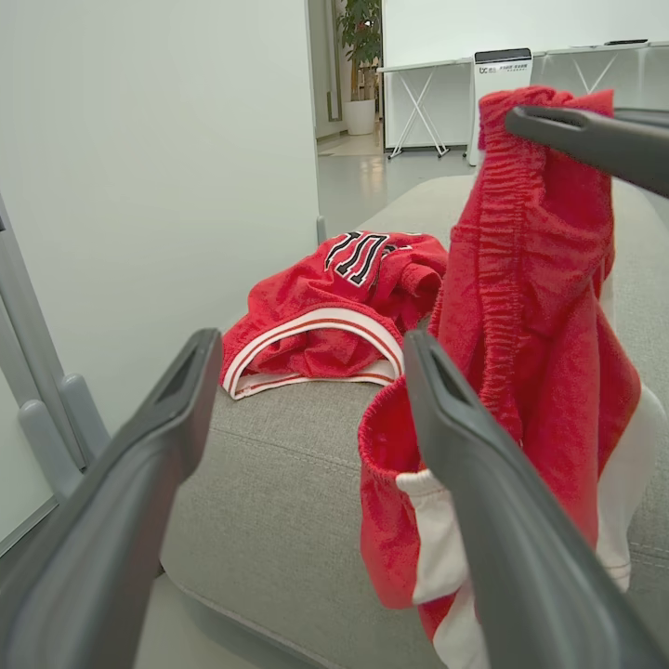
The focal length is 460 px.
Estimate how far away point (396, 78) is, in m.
3.723
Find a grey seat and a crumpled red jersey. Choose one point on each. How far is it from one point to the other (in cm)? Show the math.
Grey seat: at (299, 484), depth ≈ 35.4 cm
Crumpled red jersey: at (317, 325), depth ≈ 38.8 cm
Offset in the image plane ≈ 12.4 cm
Depth offset = 38.8 - 35.4 = 3.4 cm
Straight-line distance = sqrt(offset in the image plane^2 + depth offset^2) = sqrt(12.4^2 + 3.4^2) = 12.9 cm
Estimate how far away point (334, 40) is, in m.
4.112
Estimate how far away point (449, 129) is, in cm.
367.6
